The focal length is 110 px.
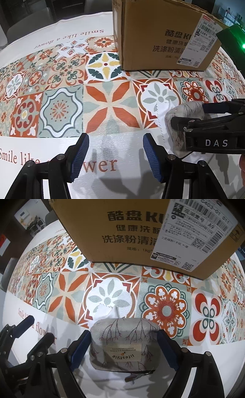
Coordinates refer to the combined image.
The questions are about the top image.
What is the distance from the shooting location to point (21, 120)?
0.521ft

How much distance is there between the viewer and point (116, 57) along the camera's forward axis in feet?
0.81

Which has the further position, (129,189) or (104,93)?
(104,93)

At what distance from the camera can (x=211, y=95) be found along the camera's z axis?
0.686 feet

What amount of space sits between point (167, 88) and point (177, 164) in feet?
0.54

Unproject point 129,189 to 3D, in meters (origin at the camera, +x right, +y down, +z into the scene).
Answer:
(0.011, 0.124, 0.119)

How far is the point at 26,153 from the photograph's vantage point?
130 millimetres

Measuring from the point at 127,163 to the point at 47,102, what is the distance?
179mm

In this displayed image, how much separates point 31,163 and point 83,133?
6.4 centimetres

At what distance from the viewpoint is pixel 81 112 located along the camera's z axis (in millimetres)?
176

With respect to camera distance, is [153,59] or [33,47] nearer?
[153,59]

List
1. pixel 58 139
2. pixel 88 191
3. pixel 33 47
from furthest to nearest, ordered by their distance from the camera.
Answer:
pixel 33 47 > pixel 58 139 > pixel 88 191

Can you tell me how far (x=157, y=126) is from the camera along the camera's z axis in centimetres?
16.9

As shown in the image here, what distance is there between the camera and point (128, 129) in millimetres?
166

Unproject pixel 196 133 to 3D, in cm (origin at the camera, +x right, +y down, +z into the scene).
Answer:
(7.0, 3.0, 8.5)

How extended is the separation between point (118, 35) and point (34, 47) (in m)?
0.36

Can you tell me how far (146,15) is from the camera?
0.399ft
